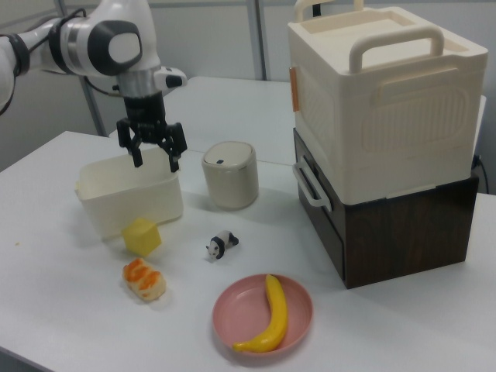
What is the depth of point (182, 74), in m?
0.907
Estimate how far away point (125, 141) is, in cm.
99.1
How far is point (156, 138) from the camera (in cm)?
94.1
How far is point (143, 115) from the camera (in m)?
0.907
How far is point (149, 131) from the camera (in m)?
0.936
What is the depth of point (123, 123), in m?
0.971
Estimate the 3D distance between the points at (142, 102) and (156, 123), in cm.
5.4
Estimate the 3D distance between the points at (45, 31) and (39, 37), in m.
0.014
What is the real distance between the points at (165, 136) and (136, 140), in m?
0.059
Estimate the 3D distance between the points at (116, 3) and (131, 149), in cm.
30.2
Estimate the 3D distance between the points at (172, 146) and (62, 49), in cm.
28.0
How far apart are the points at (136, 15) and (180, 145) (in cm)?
26.0
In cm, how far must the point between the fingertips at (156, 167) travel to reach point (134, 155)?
5.4
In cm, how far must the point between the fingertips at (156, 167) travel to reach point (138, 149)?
5.7
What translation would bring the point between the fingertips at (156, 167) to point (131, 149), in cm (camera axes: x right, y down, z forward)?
-5.2, -3.7, -1.1
